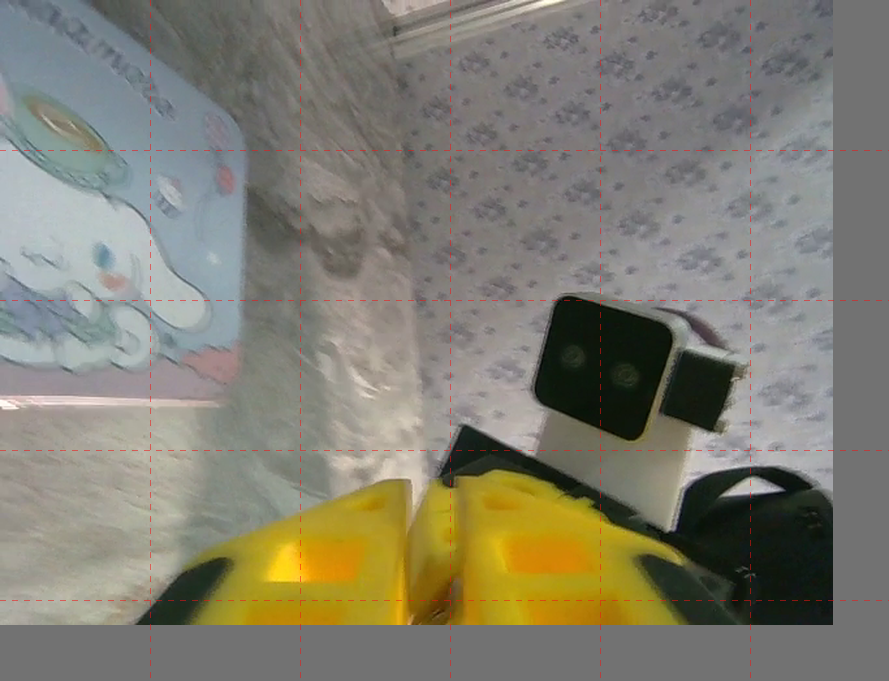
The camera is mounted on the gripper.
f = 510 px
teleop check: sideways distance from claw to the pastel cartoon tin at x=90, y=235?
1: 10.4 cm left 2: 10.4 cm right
1
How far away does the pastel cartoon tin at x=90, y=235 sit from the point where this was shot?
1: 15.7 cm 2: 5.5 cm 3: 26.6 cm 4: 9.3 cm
1
